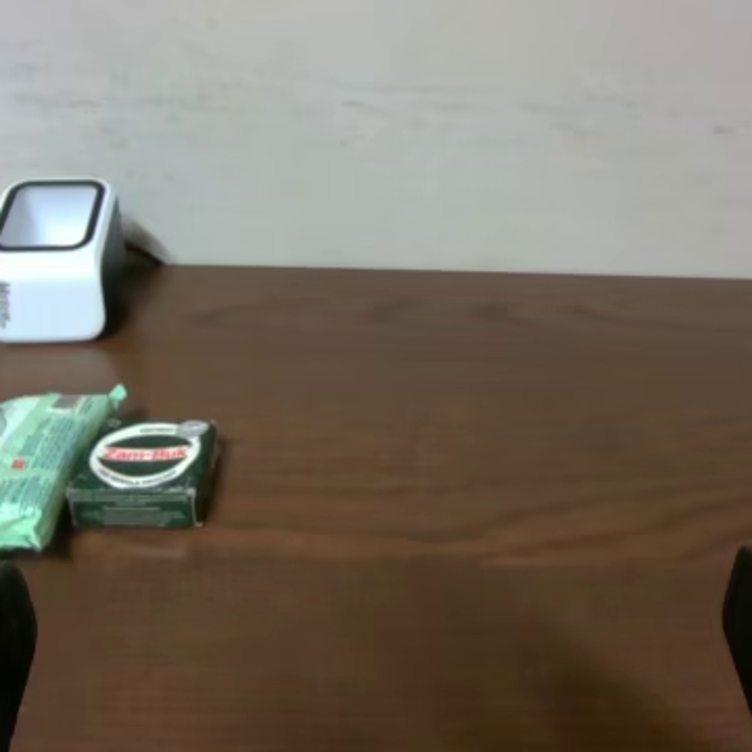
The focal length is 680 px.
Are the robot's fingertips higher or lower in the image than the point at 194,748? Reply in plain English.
In the image, the robot's fingertips appear higher than the point at 194,748.
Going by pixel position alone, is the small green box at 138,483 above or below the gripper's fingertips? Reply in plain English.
The small green box at 138,483 appears above the gripper's fingertips in the shot.
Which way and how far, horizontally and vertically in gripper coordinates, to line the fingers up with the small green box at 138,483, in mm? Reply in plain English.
Go 111 millimeters to the left and 112 millimeters down.
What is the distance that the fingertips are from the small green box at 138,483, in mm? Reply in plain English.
255 millimeters away.
